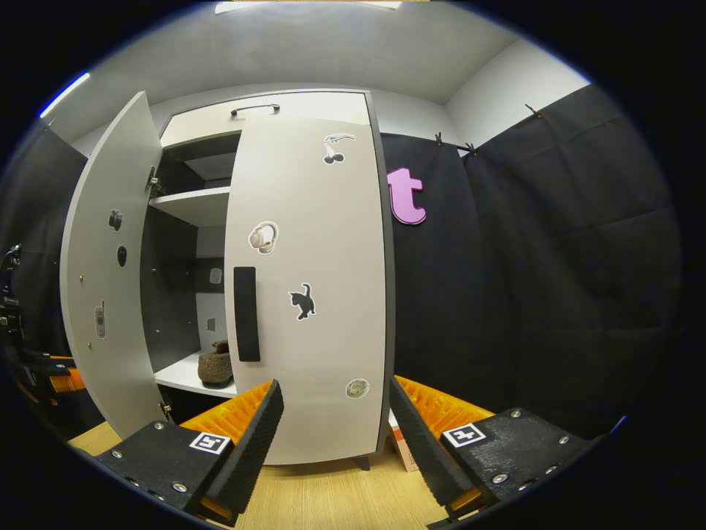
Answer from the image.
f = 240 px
Less than 20 centimeters from the camera: is that where the black vertical handle at 245,313 is? Answer: no
Less than 90 centimeters from the camera: is that where pixel 187,287 is? Answer: yes
Less than 30 centimeters from the camera: is that where the shoe cabinet at 268,111 is? Answer: no
Less than 200 centimeters from the camera: is that where pixel 518,219 is? Answer: yes
Less than 50 centimeters from the camera: is that where pixel 505,239 is? Answer: no
